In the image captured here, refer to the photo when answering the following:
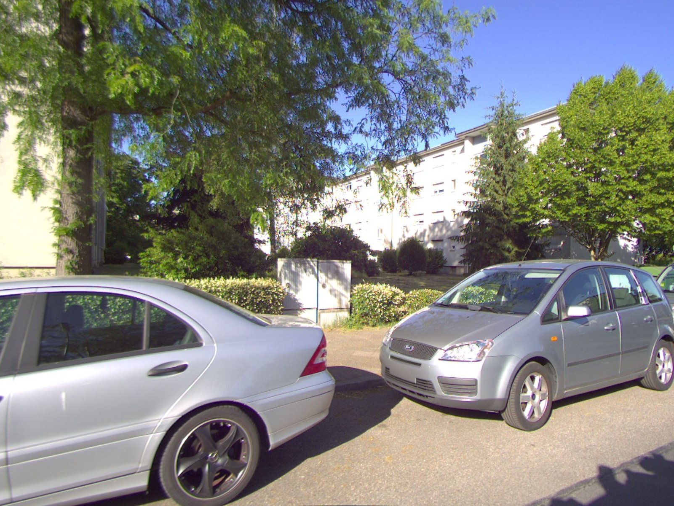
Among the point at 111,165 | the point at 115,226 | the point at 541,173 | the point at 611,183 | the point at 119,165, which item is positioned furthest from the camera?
the point at 115,226

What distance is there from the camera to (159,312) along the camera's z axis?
8.70 feet

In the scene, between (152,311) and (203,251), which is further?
(203,251)

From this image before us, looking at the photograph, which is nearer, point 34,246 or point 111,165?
point 111,165

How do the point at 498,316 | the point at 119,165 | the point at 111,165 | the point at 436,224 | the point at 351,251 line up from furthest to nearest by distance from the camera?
the point at 436,224
the point at 351,251
the point at 119,165
the point at 111,165
the point at 498,316

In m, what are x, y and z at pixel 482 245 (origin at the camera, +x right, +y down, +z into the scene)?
(9.45, -0.49, 26.59)

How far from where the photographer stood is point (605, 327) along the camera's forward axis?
4.46m

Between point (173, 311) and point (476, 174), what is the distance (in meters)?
29.1

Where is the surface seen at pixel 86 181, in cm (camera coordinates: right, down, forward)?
(-593, -163, 1002)

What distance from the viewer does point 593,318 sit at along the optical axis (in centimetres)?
453

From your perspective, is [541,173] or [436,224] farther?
[436,224]

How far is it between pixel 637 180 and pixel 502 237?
9.39 meters

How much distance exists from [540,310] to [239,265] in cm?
1535

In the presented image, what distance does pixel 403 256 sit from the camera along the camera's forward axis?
111 feet

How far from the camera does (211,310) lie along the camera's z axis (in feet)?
9.37

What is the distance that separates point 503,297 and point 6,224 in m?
20.1

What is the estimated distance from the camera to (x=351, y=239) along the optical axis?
29546mm

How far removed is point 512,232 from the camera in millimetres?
26577

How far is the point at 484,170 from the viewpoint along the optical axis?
89.0ft

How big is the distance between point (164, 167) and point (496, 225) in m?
24.4

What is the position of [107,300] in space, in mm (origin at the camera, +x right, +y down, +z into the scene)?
(-1374, 272, 2531)

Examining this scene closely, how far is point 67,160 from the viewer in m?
9.70

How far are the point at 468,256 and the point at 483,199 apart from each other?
3.92 metres
